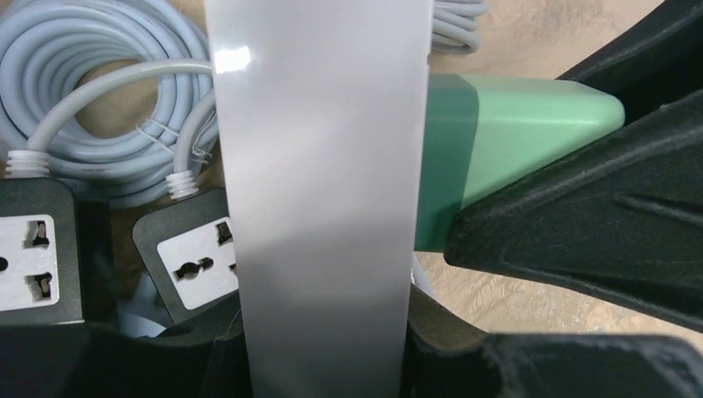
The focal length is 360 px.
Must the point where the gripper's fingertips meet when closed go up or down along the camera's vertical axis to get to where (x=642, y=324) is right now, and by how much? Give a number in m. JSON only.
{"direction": "down", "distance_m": 0.076}

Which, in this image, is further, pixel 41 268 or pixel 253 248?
pixel 41 268

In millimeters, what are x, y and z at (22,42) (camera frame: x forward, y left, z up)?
(160, 151, 72)

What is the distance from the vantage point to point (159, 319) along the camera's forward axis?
0.583 feet

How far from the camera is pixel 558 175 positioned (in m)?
0.074

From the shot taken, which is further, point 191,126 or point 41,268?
point 191,126

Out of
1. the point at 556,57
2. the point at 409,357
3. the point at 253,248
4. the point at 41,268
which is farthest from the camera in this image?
the point at 556,57

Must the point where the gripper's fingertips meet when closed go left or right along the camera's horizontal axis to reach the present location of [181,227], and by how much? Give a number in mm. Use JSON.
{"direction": "left", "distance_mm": 70}

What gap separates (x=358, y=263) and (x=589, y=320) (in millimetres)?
296

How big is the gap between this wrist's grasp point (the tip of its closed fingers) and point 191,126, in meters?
0.098

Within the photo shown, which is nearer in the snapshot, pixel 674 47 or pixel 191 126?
pixel 674 47

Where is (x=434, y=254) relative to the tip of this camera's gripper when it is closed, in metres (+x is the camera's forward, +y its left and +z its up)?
(0.102, -0.062, -0.011)

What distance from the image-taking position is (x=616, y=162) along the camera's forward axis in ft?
0.226

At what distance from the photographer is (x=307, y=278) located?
0.062 meters

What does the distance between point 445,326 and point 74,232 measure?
141 mm

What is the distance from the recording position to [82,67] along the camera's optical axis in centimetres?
18.6

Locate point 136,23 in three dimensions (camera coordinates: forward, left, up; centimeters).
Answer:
(17.6, 11.0, 8.9)

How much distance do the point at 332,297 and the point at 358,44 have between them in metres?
0.042

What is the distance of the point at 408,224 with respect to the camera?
0.060 meters

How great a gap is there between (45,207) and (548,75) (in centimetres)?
33.6

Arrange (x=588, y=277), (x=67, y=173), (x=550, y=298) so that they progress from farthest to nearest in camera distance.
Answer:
(x=550, y=298), (x=67, y=173), (x=588, y=277)

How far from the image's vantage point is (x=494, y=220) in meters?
0.076

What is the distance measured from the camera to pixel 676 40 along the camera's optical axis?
0.285 feet

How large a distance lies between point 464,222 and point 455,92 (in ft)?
0.092

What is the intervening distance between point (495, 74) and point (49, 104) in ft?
0.934

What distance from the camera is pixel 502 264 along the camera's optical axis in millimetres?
83

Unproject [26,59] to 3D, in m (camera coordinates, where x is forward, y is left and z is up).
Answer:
(0.161, 0.151, 0.065)
